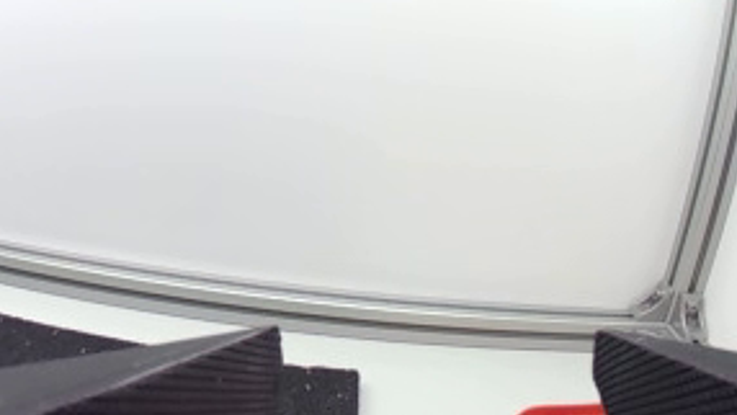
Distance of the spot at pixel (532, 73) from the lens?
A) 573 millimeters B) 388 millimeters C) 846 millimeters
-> A)
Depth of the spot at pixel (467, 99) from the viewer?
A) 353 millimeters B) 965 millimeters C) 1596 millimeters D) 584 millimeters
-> D)
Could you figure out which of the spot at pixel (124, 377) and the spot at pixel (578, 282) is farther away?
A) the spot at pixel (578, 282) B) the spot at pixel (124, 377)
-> A)
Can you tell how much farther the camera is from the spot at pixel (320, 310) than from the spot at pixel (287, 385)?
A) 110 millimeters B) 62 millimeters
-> A)
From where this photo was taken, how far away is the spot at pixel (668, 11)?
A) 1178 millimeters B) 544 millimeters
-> B)
